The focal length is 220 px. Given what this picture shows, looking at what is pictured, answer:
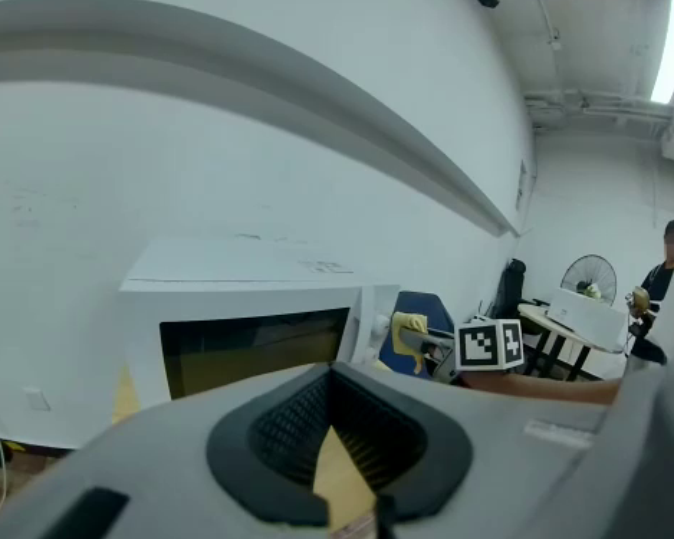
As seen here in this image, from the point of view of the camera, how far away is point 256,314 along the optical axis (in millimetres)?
256

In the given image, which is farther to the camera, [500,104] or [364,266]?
[500,104]

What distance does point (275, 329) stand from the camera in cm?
28.2

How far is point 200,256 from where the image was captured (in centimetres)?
31.4

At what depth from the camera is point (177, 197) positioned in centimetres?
47.4

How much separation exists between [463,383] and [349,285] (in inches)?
8.79

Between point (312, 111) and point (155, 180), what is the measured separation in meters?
0.53

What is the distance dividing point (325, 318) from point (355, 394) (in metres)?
0.24

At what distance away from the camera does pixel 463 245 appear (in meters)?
1.57

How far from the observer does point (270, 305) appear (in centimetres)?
26.3

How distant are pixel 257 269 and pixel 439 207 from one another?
1225 mm

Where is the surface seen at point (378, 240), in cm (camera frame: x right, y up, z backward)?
(19.1, 13.1, -97.7)

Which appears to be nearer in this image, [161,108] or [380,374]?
[380,374]

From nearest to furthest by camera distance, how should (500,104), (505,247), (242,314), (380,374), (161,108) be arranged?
(380,374) < (242,314) < (161,108) < (500,104) < (505,247)

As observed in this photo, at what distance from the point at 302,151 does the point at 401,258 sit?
0.73 metres

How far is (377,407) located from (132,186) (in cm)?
67.3

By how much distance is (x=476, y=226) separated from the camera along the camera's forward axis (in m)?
1.66

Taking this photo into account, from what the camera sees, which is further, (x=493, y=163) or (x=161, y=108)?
(x=493, y=163)

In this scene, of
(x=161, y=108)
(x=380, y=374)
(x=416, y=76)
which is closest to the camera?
(x=380, y=374)

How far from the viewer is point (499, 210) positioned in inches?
60.20

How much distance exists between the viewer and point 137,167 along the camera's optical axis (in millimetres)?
389

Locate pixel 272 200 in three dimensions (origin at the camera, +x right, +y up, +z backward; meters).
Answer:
(-0.201, 0.216, -0.639)

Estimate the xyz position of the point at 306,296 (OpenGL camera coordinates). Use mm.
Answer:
(-41, -38, -293)
